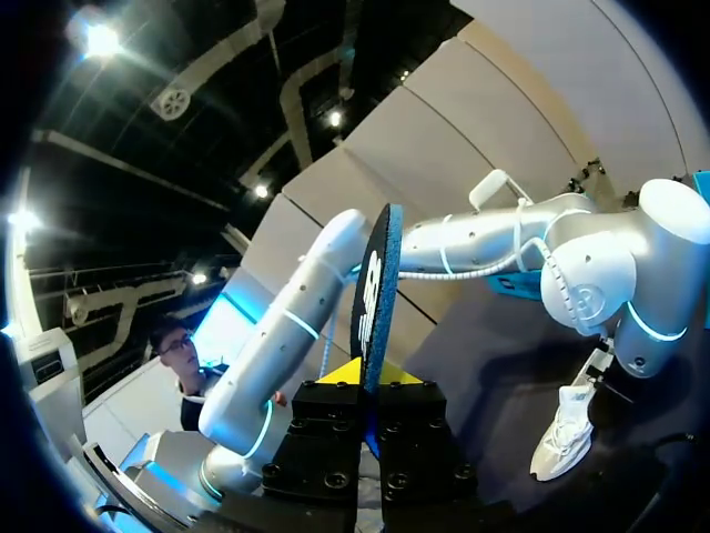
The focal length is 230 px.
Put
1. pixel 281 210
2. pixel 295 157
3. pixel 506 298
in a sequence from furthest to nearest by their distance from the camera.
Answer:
pixel 295 157
pixel 281 210
pixel 506 298

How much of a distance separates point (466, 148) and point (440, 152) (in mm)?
251

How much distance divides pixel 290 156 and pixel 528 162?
17.647 feet

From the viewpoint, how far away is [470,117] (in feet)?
5.217

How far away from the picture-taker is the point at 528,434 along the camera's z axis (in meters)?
0.327

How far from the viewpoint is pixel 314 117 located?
4.844 m

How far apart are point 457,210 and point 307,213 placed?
127.9 cm

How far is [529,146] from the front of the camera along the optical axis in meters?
1.561

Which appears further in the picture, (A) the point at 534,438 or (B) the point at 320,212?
(B) the point at 320,212

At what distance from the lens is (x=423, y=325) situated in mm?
1797

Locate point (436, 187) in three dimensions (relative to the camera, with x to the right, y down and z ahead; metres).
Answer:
(0.576, -0.749, 1.882)

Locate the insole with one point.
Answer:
(374, 283)

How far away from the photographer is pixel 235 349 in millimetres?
1680

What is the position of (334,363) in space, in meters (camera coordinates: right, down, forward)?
(-0.323, 0.815, 1.983)

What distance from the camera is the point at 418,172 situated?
6.080 ft

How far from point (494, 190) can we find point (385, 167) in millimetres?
966

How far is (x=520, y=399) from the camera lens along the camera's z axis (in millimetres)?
416

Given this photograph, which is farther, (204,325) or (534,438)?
(204,325)
